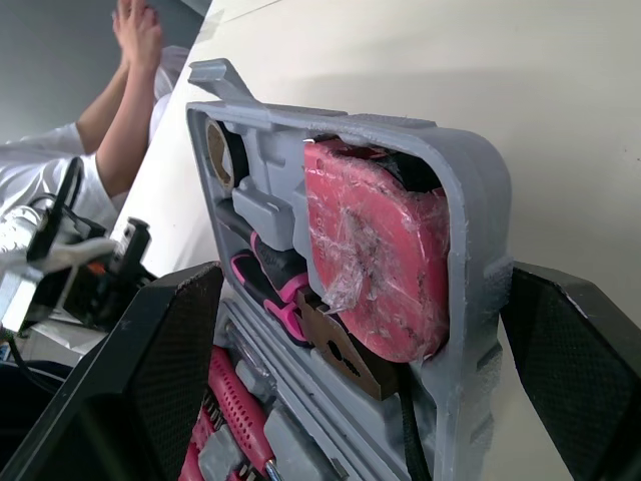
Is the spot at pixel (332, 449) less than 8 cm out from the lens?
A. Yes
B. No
B. No
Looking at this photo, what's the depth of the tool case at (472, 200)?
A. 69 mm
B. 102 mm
A. 69 mm
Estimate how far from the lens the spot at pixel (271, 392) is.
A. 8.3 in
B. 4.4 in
A. 8.3 in
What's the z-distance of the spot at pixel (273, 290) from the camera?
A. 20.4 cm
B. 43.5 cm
A. 20.4 cm
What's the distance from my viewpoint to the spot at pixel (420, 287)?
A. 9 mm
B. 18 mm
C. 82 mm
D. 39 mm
C. 82 mm
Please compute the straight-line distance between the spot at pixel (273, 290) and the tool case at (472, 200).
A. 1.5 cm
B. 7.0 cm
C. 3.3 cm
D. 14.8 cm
D. 14.8 cm
